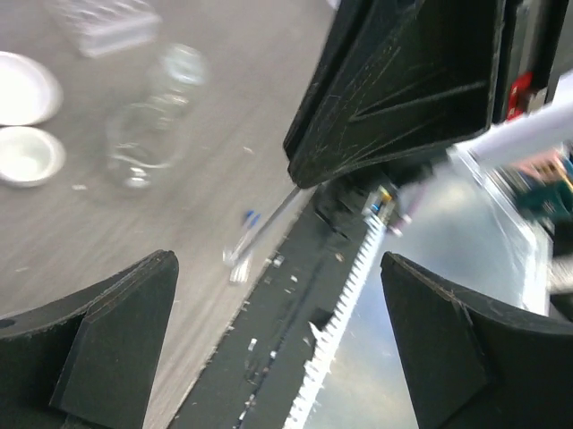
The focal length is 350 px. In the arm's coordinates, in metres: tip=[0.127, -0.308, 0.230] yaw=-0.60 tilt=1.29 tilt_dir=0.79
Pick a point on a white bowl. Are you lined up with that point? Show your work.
White bowl: at (32, 155)
Spot straight below the gripper: (154, 307)
Gap right in the image: about -0.116 m
Gap up in the image: about 0.108 m
Image right, in the arm's axes = (cos(yaw), sin(yaw)) = (cos(-0.60), sin(-0.60)) = (0.825, -0.565)
Image up, in the arm's axes = (-sin(yaw), cos(yaw)) = (0.565, 0.825)
Move = gap right * image right + gap up * image up = -0.116 * (0.825, -0.565) + 0.108 * (0.565, 0.825) = (-0.035, 0.155) m
Target = tip + move = (0.127, -0.308) + (-0.035, 0.155) = (0.092, -0.153) m
Distance to move = sqrt((-0.035)^2 + 0.155^2) = 0.159 m
Lined up (within 0.02 m)? 0.159 >= 0.02, so no
